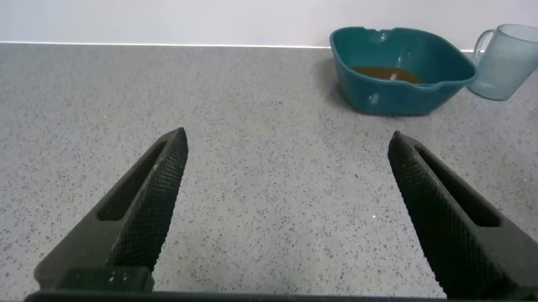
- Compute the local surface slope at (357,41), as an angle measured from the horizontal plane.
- 75°.
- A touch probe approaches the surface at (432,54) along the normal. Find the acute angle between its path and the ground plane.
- 15°.
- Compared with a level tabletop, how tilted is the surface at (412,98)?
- 70°.
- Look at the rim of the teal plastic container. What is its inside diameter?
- 0.202 m.
